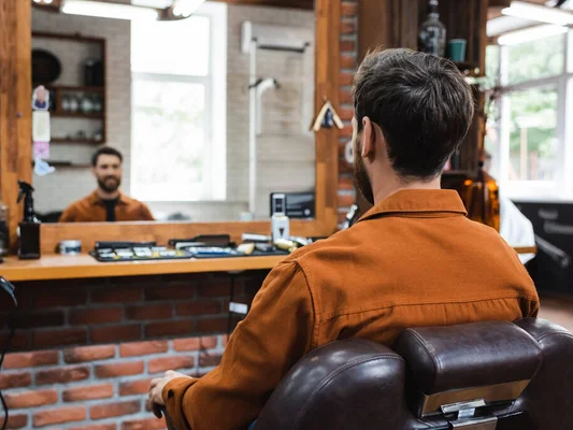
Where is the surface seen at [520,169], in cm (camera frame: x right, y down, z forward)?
(287, -56, 765)

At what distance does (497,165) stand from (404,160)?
23.3 feet

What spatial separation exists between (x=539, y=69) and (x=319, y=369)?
7259 millimetres

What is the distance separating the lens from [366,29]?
297 cm

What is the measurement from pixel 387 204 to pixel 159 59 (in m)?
2.47

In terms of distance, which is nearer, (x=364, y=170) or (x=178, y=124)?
(x=364, y=170)

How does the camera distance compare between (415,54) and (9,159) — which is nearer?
(415,54)

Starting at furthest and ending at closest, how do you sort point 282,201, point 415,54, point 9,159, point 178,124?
point 178,124 > point 282,201 > point 9,159 > point 415,54

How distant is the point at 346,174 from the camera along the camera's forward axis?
120 inches

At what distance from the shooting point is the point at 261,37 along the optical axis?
330cm

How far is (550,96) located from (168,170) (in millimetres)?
5434

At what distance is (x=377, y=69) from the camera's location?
116 centimetres

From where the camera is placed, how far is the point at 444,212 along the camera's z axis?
1.18 meters

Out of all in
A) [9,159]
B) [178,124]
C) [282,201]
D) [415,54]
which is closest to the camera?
[415,54]

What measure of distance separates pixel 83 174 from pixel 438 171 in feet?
6.42

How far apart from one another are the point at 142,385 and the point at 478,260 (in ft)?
6.28

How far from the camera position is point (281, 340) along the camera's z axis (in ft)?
3.41

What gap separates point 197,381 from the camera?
1219 mm

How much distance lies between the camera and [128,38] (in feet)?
10.0

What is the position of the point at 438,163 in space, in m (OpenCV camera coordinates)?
(0.29, -0.10, 1.20)

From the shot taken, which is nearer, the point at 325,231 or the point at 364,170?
the point at 364,170

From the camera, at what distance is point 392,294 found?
41.4 inches

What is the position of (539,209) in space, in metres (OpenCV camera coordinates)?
(2.70, -0.06, 6.67)
